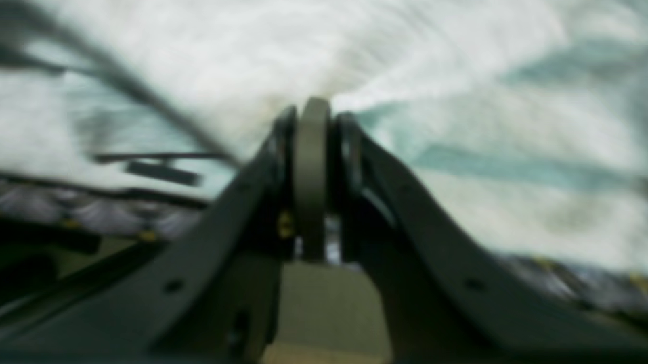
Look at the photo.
The real-world distance between the spot at pixel (0, 46) and the spot at pixel (426, 274) is approximately 0.21 metres.
The spot at pixel (7, 18) lies at a distance from the spot at pixel (490, 48) of about 0.21 metres.
Relative to the camera, the spot at pixel (367, 195) sits at a depth of 0.09 metres.
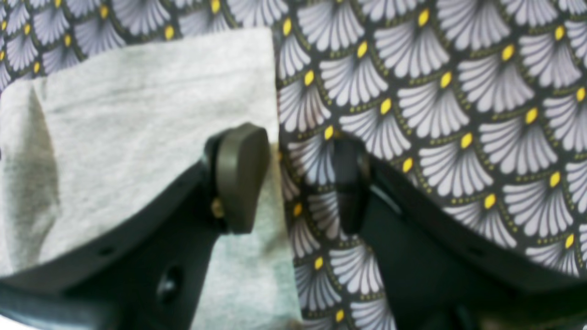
The real-world distance between the spot at pixel (152, 250) and the spot at pixel (359, 108) is approximately 0.10 metres.
The spot at pixel (119, 121) lies at a distance from the spot at pixel (216, 171) of about 0.09 metres.
Relative to the camera, the spot at pixel (119, 121) sits at a depth of 0.14 metres.
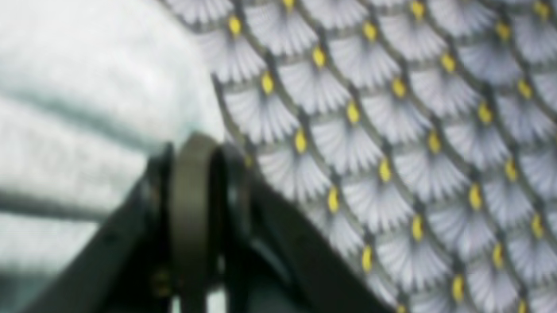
The real-world distance between the spot at pixel (276, 50) and the spot at pixel (51, 210) is approximately 0.11 metres.
The spot at pixel (414, 245) lies at a distance from the spot at pixel (219, 36) of about 0.12 metres.
Relative to the camera, the spot at pixel (414, 245) sits at a depth of 0.20 metres.
